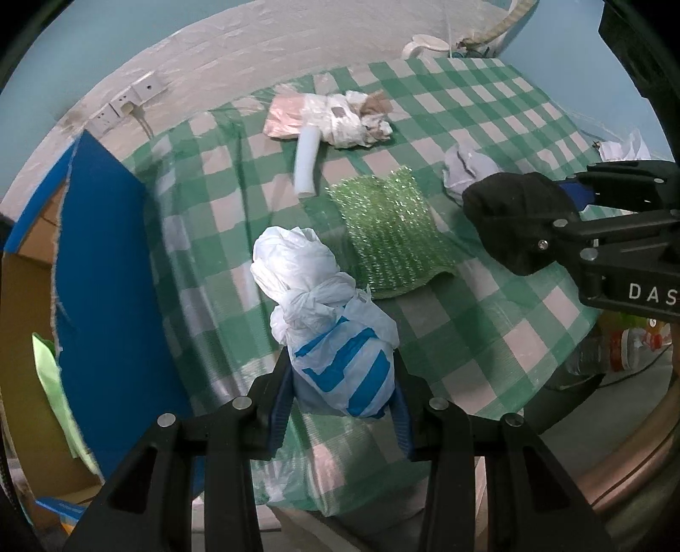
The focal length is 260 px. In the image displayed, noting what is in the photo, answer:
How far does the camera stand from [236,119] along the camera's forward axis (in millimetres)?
223

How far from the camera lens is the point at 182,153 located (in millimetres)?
207

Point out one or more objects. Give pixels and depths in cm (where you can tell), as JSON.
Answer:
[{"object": "knotted plastic bag", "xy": [327, 319], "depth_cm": 9.4}, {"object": "blue box", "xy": [106, 263]}]

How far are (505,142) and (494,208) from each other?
237 millimetres

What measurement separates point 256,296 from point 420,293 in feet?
0.391

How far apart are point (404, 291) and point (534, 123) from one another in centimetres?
35.6

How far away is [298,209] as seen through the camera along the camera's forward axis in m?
0.204

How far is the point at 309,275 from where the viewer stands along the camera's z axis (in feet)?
0.337

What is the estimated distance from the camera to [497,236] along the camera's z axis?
0.111 m

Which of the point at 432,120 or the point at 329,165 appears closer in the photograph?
the point at 329,165

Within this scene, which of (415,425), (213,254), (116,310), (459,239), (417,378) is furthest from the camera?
(459,239)

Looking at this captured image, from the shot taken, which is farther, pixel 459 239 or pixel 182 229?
pixel 459 239

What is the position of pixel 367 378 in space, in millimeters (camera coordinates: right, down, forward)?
(10, 33, 90)

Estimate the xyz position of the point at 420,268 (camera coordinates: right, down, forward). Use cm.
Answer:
(5.9, -1.3, 18.1)

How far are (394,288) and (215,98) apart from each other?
0.817 m

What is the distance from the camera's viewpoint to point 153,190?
20.4cm

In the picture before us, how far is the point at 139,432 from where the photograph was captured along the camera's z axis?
0.312 feet

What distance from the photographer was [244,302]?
17.1cm
